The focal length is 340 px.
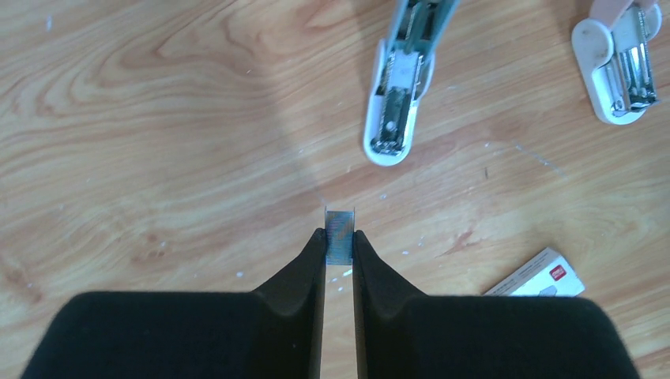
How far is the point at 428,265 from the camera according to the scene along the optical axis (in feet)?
0.728

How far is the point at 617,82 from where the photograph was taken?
0.184 meters

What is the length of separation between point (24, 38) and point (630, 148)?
35.4 cm

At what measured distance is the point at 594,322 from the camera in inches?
1.29

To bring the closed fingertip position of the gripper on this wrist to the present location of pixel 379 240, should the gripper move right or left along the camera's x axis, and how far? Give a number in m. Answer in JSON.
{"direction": "right", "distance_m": 0.025}

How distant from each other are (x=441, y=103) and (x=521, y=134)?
53 mm

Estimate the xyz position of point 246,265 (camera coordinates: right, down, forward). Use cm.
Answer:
(-6.1, 4.7, 21.8)

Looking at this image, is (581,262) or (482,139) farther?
(581,262)

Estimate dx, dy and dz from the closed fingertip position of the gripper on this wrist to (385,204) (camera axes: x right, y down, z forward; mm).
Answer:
(28, -12, 62)

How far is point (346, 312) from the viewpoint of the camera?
0.749ft

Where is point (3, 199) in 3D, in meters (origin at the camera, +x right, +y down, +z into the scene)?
(-0.203, 0.004, 0.203)

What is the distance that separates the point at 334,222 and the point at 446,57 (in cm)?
11.9

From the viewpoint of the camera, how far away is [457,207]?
0.698 feet

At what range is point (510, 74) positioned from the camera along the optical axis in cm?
19.5

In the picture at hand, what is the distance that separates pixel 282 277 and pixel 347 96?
0.429 feet

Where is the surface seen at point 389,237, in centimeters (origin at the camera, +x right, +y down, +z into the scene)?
(3.0, 2.8, 21.6)

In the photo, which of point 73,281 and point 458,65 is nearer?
point 458,65

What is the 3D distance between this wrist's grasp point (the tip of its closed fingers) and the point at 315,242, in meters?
0.027

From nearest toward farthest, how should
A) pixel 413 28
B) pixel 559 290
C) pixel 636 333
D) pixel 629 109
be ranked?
pixel 413 28, pixel 629 109, pixel 559 290, pixel 636 333

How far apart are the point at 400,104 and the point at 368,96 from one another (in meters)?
0.023

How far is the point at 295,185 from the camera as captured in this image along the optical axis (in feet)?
0.678

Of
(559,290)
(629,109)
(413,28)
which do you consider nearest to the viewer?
(413,28)

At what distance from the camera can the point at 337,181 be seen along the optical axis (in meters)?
0.207

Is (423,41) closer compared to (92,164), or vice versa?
(423,41)

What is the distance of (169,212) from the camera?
0.208m

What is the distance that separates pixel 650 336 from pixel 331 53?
0.293 meters

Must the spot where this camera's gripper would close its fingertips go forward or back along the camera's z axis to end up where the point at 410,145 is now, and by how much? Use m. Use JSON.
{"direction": "forward", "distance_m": 0.046}
